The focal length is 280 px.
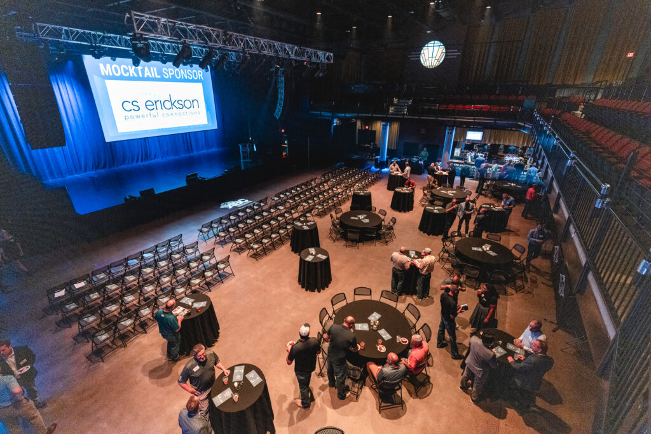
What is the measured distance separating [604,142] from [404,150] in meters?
16.1

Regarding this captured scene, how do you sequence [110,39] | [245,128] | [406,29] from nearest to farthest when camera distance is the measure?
[110,39] → [406,29] → [245,128]

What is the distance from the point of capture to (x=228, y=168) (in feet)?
57.4

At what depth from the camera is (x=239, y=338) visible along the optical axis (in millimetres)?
5762

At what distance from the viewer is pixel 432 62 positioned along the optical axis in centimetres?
2019

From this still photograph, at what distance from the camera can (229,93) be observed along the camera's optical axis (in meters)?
21.0

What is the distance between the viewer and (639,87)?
10.4 meters

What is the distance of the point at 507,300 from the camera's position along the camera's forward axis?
273 inches

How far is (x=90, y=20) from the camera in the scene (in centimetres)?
1148

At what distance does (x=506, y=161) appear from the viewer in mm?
17875

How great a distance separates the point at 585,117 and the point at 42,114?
766 inches

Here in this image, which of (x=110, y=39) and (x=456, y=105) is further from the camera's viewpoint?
(x=456, y=105)

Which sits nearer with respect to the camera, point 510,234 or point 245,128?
point 510,234

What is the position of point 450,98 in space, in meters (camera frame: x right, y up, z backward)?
(8.72, 8.25, -19.19)

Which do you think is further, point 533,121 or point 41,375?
point 533,121

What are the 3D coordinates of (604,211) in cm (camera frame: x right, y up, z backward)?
(455, 9, -448)

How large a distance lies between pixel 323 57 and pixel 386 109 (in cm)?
530

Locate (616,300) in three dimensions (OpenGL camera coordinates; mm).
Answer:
(3952, -1131, -3736)

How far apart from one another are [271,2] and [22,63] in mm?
8658

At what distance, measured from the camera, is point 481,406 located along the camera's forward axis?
14.7 feet

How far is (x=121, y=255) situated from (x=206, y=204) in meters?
4.86

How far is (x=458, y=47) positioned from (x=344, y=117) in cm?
910

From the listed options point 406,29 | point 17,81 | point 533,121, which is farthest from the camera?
point 406,29
